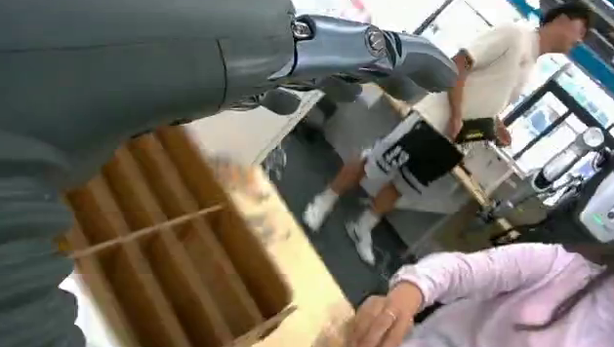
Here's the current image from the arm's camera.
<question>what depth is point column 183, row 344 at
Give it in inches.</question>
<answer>10.1 in</answer>
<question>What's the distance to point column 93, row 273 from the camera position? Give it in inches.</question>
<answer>10.4 in</answer>
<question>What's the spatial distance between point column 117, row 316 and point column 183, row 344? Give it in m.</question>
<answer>0.041 m</answer>
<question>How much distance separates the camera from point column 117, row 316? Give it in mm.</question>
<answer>256 mm</answer>
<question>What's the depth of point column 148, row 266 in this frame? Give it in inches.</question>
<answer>11.4 in</answer>
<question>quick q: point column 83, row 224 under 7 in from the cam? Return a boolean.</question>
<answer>false</answer>
